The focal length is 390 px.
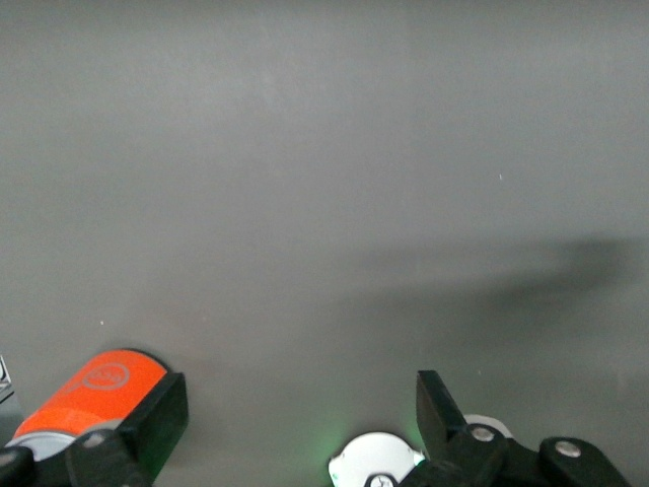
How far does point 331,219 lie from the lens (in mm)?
644

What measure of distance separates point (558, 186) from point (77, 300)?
0.835m

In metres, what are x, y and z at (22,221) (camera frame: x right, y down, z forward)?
(-0.511, -0.044, 0.653)

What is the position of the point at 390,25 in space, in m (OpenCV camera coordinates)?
(0.092, -0.324, 0.570)

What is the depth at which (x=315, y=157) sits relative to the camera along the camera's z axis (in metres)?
0.619

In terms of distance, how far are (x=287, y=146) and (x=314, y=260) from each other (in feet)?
0.622

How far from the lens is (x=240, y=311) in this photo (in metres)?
0.688

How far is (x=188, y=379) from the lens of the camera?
2.372 ft

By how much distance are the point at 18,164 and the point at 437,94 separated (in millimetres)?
673

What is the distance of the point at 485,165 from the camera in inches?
24.32

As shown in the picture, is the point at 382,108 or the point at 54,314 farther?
the point at 54,314

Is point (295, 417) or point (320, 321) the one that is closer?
point (320, 321)

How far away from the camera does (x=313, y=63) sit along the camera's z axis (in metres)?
0.584

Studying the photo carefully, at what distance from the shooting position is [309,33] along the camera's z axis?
574mm

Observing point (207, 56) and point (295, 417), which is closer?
point (207, 56)

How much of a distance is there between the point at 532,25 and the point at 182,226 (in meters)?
0.618

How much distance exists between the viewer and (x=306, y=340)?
0.699 meters

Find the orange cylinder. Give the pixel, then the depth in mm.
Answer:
[96, 392], 587 mm
